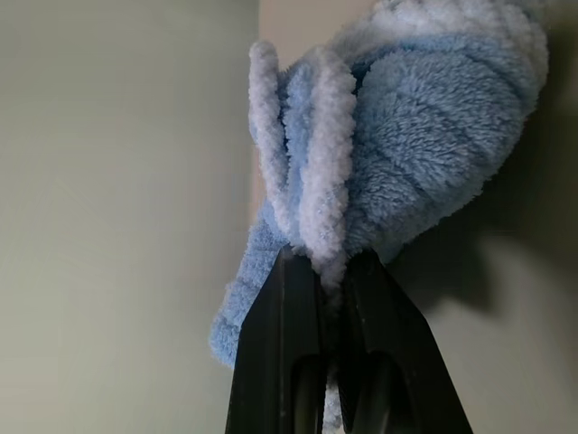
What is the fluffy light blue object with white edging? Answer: A cloth or small towel
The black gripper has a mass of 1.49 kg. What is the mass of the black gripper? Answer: The black gripper has a mass of 1.49 kg.
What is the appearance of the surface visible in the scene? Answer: Plain, pale and smooth
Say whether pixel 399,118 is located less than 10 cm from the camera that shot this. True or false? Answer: true
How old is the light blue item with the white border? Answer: The age of the item cannot be determined from the photo.
